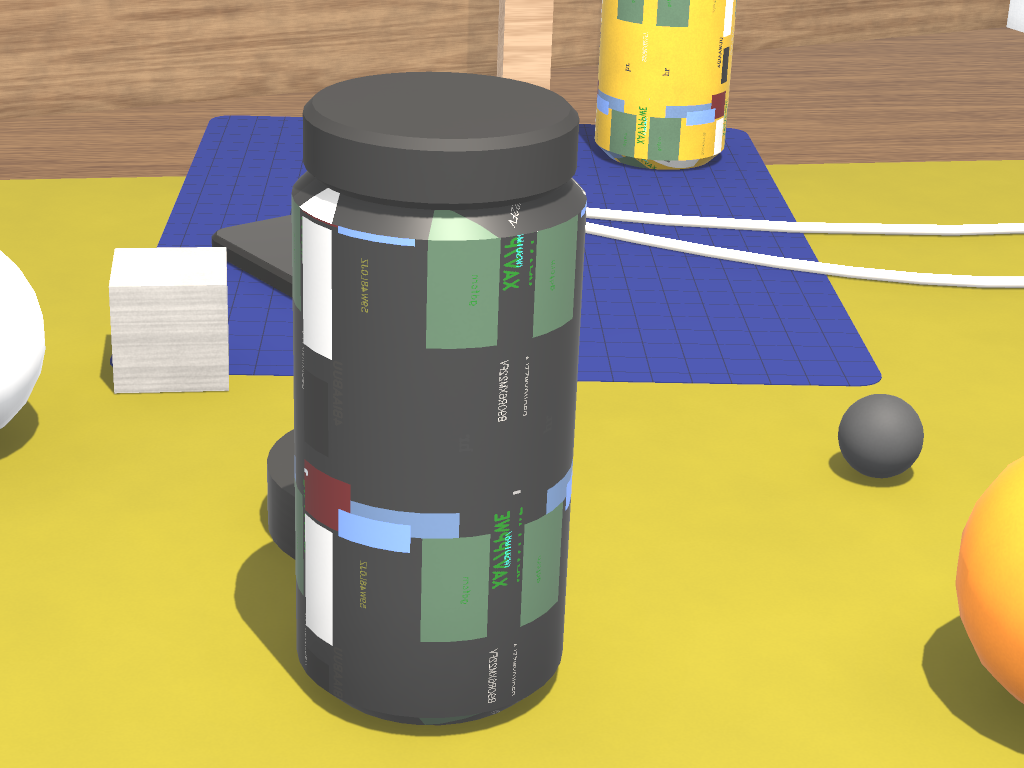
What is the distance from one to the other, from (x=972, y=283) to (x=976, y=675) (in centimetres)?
28.6

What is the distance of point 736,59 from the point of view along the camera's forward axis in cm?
497.1

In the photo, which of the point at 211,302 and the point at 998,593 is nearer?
the point at 998,593

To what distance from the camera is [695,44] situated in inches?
32.41

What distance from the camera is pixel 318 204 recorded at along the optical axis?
39.3 cm

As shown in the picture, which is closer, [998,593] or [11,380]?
[998,593]

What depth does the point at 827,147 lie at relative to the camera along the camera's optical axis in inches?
166.08

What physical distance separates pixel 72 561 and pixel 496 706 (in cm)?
13.6

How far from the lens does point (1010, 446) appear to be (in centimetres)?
58.8

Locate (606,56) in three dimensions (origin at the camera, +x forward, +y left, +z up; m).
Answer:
(0.842, -0.043, 0.147)

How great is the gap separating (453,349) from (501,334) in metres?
0.011

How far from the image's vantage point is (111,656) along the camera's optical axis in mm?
456

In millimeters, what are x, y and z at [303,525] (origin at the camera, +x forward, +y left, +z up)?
(427, 48, -32)

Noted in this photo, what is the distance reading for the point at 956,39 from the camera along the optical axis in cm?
529.1

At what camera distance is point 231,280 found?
2.291 feet

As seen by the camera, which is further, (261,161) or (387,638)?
(261,161)

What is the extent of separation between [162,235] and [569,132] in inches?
14.99
